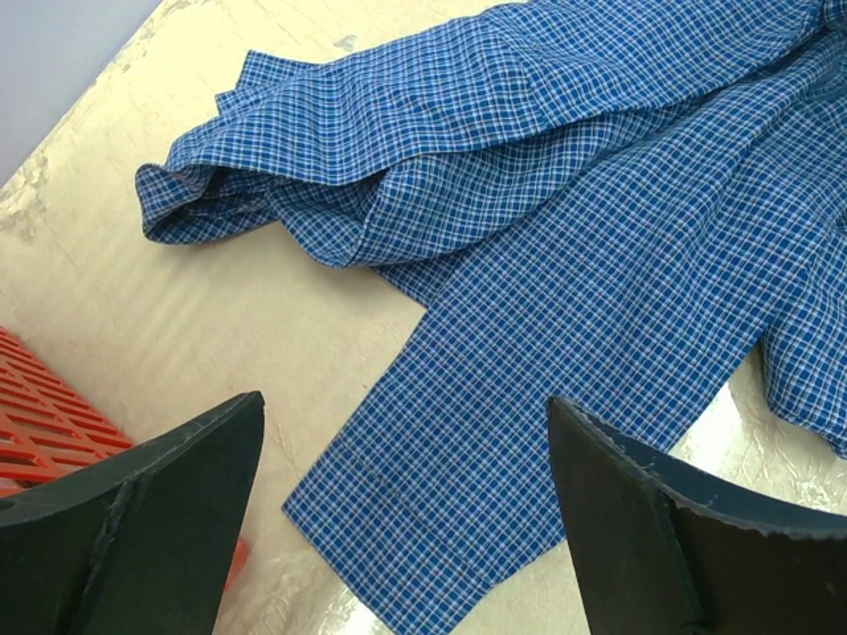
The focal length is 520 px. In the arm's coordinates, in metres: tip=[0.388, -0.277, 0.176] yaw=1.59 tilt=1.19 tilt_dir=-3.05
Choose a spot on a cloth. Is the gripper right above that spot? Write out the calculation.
Cloth: at (601, 184)
Where the gripper would land: (460, 455)
Gap right in the image ≈ 0.088 m
Gap up in the image ≈ 0.148 m
Image right, in the arm's axes = (cos(yaw), sin(yaw)) = (cos(1.59), sin(1.59)) = (-0.019, 1.000)
Image up, in the arm's axes = (-sin(yaw), cos(yaw)) = (-1.000, -0.019)
Move = gap right * image right + gap up * image up = 0.088 * (-0.019, 1.000) + 0.148 * (-1.000, -0.019) = (-0.150, 0.085) m
New position = tip + move = (0.388, -0.277) + (-0.150, 0.085) = (0.238, -0.192) m
Length of the move = sqrt((-0.150)^2 + 0.085^2) = 0.172 m
Lined up (within 0.02 m)? 0.172 >= 0.02, so no
